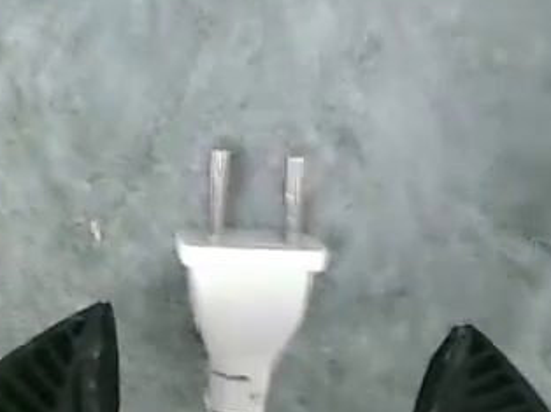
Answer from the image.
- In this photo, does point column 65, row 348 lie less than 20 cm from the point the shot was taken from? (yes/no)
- Yes
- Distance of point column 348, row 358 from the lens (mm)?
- Around 155 mm
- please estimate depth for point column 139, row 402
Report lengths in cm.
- Around 15.1 cm
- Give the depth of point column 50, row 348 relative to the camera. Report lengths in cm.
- Around 10.9 cm
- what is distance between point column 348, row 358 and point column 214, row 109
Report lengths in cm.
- Around 5.7 cm
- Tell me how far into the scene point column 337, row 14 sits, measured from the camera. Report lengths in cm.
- Around 12.8 cm
